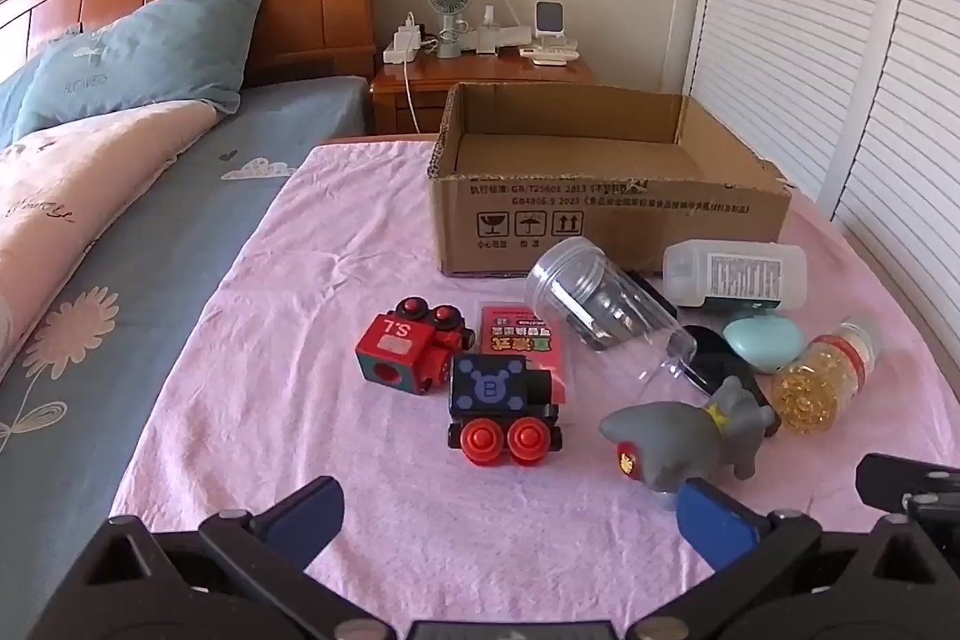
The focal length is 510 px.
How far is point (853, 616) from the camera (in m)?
0.05
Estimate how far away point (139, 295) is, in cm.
46.1
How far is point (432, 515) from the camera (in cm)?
22.9
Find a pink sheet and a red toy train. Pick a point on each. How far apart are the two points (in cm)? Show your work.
Pink sheet: pixel (267, 402), depth ~ 27.1 cm
Red toy train: pixel (408, 347), depth ~ 26.6 cm
Difference in the image plane ~ 9.2 cm
Depth difference = 27.1 - 26.6 = 0.5 cm
Total distance = sqrt(difference in the image plane**2 + depth difference**2) = sqrt(9.2**2 + 0.5**2) = 9.2 cm
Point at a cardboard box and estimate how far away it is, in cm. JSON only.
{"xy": [645, 189], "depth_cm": 30.7}
